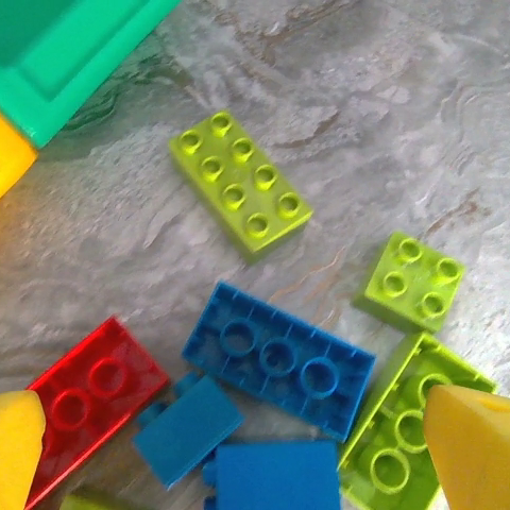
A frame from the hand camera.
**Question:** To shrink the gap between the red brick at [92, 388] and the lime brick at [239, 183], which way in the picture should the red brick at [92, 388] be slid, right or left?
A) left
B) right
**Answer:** B

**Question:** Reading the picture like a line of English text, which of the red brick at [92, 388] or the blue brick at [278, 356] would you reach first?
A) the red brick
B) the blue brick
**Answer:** A

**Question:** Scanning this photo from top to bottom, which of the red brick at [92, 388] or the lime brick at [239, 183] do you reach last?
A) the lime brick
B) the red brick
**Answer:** B

